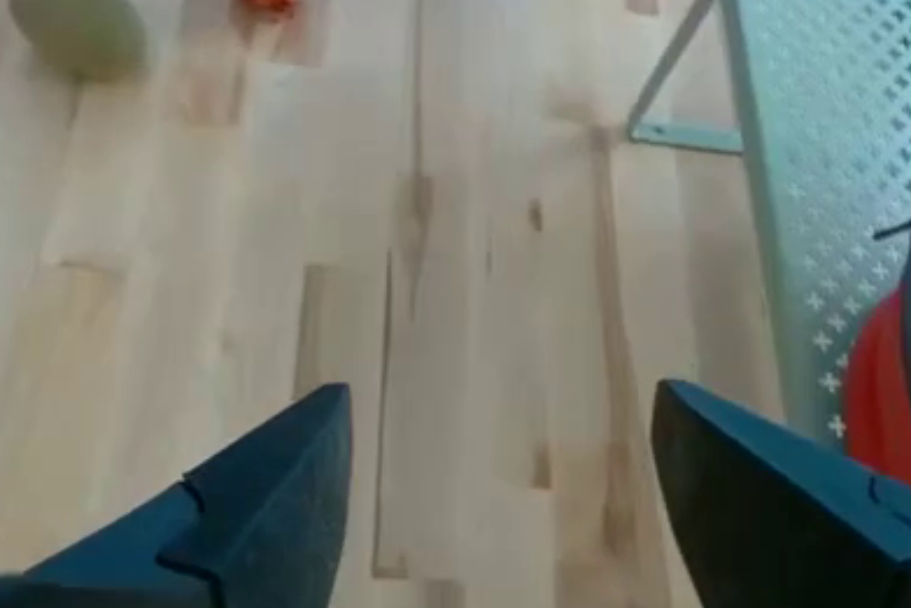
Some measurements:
Input: With 30 inches more along my pointing direction, would I still be short of the brown kiwi at (75, 17)? (yes/no)
Output: no
Input: Looking at this frame, should the TCP go left to align with the brown kiwi at (75, 17)? (yes/no)
Output: yes
Input: Need the vertical delta between the gripper's pointing axis and the brown kiwi at (75, 17) in gripper coordinates. Answer in inches. Count down as positive.
Output: -2.1
